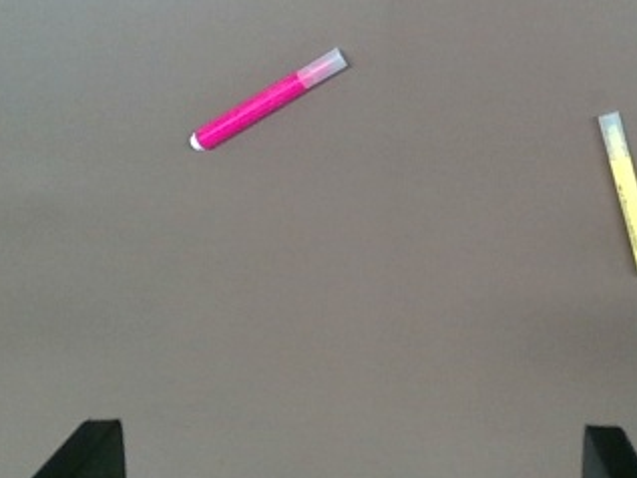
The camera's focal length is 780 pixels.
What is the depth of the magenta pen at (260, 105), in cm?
60.5
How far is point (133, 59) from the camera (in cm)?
59.2
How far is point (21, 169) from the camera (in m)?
0.607
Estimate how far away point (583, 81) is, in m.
0.587
